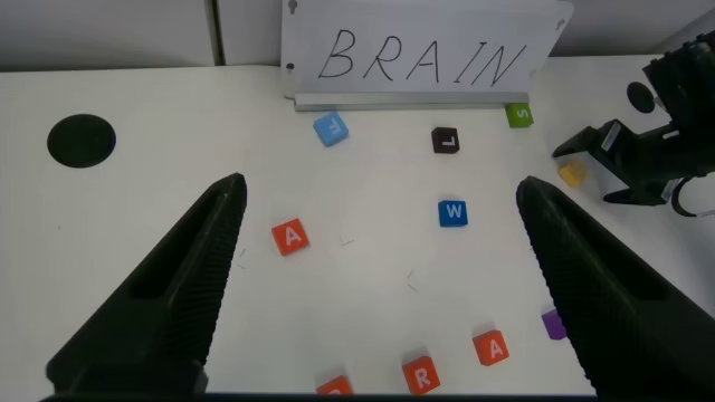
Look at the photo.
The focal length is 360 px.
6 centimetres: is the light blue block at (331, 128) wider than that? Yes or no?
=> No.
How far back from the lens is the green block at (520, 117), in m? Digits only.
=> 0.493
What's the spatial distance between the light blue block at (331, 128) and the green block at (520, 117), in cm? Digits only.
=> 26.8
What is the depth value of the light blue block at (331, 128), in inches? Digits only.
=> 16.4
